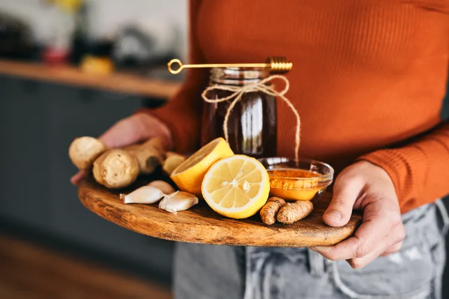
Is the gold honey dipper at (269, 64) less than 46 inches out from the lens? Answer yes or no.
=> yes
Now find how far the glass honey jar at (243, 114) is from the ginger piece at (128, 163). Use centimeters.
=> 15 centimeters
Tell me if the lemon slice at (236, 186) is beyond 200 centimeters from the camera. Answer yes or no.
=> no
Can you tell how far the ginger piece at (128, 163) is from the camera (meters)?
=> 0.85 meters
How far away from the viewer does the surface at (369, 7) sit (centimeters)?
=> 86 centimeters
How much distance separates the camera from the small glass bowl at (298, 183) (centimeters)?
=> 78 centimeters
